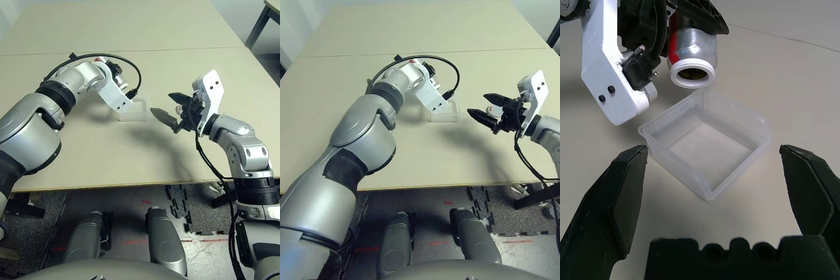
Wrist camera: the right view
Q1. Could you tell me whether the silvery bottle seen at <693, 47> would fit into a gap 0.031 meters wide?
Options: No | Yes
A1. No

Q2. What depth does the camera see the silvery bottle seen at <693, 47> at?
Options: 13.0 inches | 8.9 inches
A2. 8.9 inches

